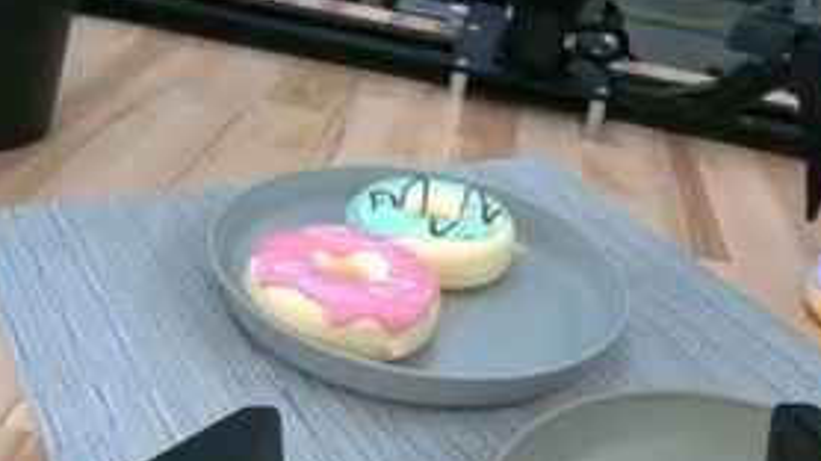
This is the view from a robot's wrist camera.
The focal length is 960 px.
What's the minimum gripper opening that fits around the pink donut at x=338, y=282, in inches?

3.2 in.

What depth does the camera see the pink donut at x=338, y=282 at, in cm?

38.9 cm.

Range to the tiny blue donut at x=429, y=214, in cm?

45.8 cm.

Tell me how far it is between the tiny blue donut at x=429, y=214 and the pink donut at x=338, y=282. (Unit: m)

0.084 m.

